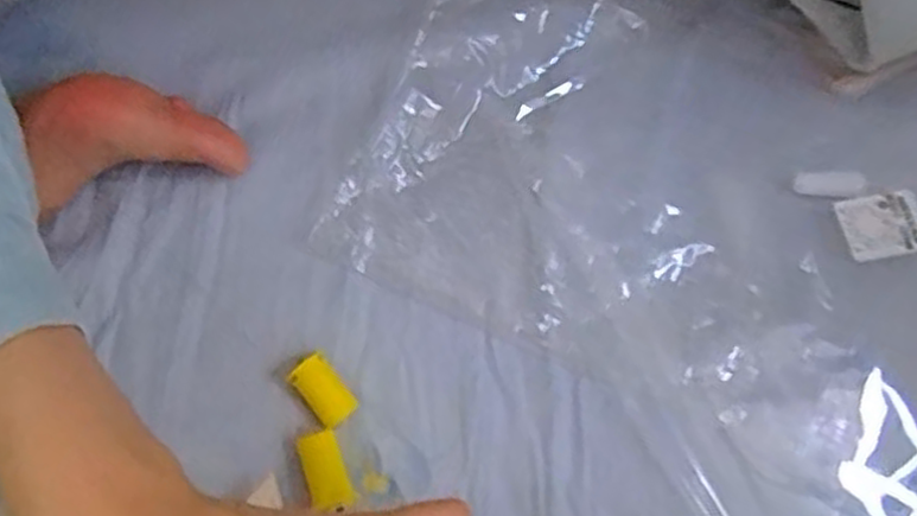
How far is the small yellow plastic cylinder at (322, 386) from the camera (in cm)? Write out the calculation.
Edge pixels: (298, 360), (345, 422)
Physical size ~ 3.5 cm
Size in the image = sqrt((345 - 298)**2 + (422 - 360)**2) = 78 px
Focal length ~ 830 px
Distance from the camera = focal length * physical size / size in the image = 830 * 3.5 / 78 = 37.2 cm
